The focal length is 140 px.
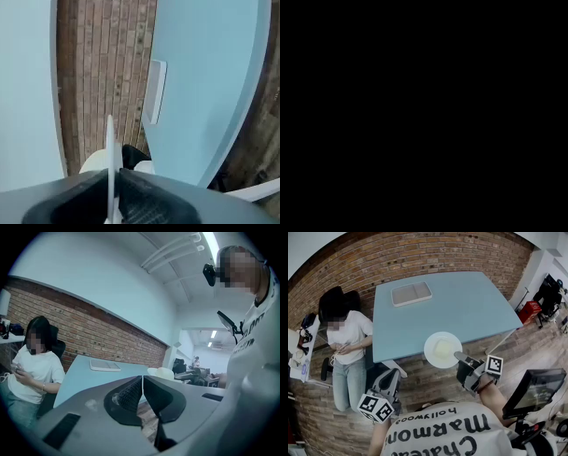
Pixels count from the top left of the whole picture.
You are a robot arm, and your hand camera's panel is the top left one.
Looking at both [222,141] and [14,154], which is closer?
[222,141]

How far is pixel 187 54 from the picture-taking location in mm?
436

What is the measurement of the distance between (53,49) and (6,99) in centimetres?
58.8

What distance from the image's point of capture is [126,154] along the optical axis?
1054 mm

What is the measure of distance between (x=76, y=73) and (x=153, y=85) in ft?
1.991

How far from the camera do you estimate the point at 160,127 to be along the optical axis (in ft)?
2.188

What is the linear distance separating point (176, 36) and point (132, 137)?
3.059 ft

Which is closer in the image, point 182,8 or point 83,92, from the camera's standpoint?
point 182,8

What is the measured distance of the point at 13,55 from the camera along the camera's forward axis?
0.701m

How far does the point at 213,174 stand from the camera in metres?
0.320

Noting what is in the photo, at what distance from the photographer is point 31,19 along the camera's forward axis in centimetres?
62.7

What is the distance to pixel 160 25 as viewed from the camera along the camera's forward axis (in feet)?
2.356

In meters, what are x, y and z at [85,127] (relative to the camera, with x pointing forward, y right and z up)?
(1.163, -0.470, -0.140)

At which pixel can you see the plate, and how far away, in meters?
(109, 149), 0.108 meters

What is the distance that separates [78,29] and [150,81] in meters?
0.622

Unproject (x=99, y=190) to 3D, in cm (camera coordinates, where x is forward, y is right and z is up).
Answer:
(8.5, -2.5, -5.2)

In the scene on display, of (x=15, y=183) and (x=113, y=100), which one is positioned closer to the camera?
(x=113, y=100)

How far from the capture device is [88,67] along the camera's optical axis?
94.8cm
